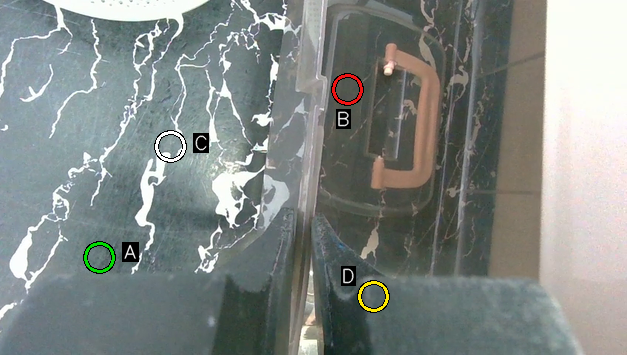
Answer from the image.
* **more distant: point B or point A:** point B
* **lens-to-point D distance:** 3.8 cm
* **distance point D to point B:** 24.8 cm
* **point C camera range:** 22.3 cm
